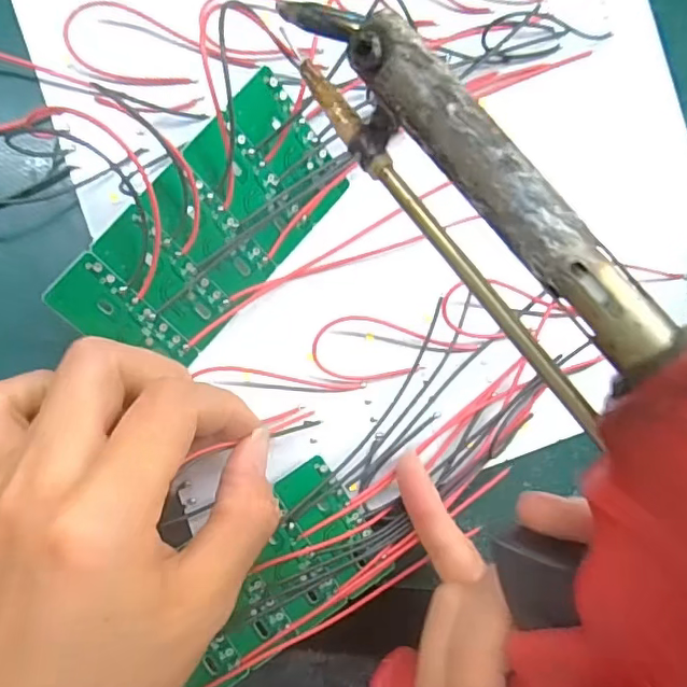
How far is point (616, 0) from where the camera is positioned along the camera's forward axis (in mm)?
255

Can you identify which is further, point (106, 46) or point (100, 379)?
point (106, 46)

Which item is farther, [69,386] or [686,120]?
[686,120]

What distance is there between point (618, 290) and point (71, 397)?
13.2 centimetres

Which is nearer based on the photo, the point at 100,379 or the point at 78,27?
the point at 100,379

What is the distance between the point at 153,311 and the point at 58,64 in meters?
0.091

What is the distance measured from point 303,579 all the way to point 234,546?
0.140ft

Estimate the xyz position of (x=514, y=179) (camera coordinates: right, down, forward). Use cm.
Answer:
(3.2, -3.0, 11.7)

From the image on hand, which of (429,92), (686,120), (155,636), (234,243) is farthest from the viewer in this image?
(686,120)

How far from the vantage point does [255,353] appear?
0.690 ft

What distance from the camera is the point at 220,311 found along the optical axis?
20.6 centimetres

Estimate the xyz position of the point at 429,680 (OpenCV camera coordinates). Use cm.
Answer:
(2.4, 9.4, 15.9)

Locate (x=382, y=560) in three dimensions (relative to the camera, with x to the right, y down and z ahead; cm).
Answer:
(1.3, 7.6, 20.1)

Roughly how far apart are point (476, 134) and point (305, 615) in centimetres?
15.7

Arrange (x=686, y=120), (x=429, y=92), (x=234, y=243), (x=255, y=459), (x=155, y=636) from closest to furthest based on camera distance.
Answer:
1. (x=429, y=92)
2. (x=155, y=636)
3. (x=255, y=459)
4. (x=234, y=243)
5. (x=686, y=120)

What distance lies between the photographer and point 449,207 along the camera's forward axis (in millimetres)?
235

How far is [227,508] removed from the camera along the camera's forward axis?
6.64 inches

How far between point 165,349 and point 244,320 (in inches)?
1.15

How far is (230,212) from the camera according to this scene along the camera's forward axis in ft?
0.660

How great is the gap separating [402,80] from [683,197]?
18.1cm

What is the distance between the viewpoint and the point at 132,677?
0.467ft

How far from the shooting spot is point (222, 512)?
0.553ft

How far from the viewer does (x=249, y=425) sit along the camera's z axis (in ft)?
0.599
